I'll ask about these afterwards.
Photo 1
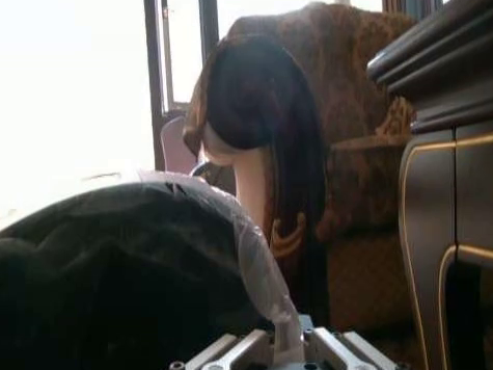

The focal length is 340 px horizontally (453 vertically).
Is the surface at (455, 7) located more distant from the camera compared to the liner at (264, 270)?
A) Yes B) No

A

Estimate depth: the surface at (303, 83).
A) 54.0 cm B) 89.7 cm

B

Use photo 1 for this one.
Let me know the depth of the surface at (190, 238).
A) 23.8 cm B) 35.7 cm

A

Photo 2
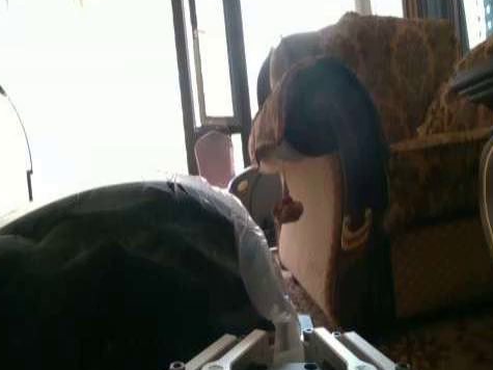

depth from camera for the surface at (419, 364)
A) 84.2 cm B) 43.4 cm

A

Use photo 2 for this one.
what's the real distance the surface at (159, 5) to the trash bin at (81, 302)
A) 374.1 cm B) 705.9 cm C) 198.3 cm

A

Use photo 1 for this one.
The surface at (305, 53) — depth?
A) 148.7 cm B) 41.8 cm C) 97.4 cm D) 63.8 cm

A

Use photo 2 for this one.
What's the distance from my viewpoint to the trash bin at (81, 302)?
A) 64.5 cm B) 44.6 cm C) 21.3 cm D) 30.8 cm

C

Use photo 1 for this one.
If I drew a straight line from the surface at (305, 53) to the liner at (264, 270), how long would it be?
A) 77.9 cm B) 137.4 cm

B

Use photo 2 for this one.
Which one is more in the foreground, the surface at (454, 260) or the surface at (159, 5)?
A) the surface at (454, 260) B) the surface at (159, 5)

A

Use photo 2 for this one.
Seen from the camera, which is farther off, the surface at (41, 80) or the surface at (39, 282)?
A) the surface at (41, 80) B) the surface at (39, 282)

A

